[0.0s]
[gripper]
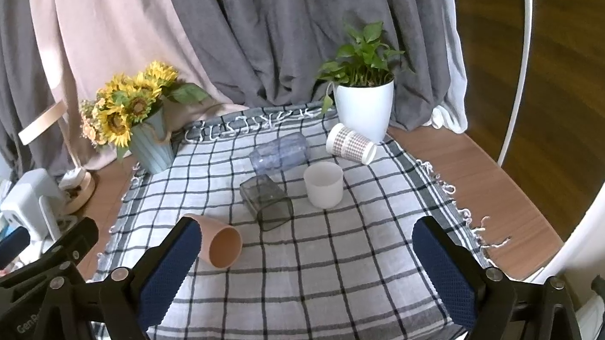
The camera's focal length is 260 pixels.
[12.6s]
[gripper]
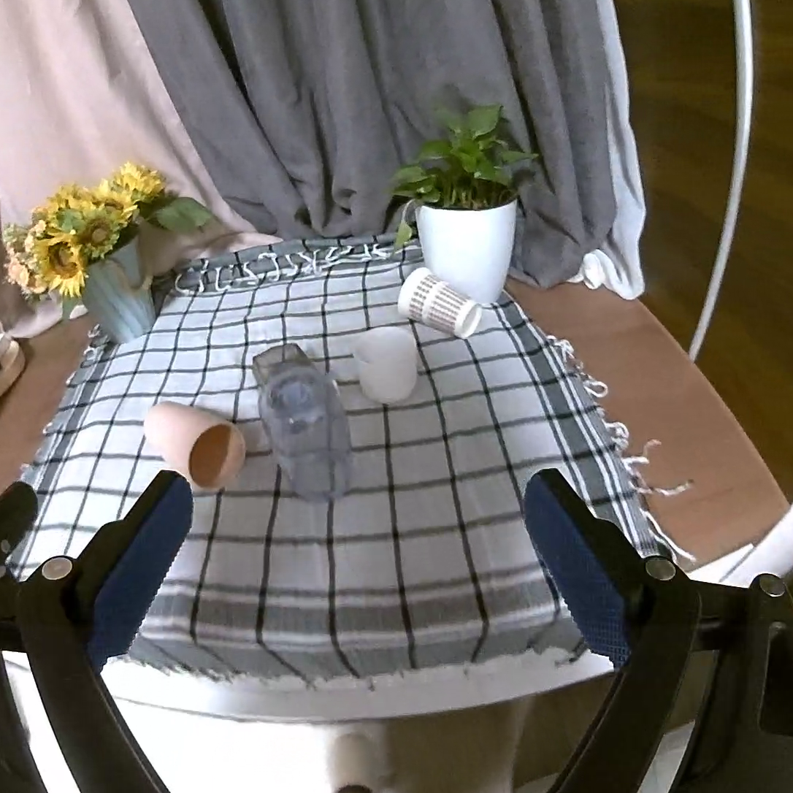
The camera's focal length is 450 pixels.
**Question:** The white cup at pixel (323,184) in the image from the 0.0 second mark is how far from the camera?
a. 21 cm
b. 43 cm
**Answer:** b.

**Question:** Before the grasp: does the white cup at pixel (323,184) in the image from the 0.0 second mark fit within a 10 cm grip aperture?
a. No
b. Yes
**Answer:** b.

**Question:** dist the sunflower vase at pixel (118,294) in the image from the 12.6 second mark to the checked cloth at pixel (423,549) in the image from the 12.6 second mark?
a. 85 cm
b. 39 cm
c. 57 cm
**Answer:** c.

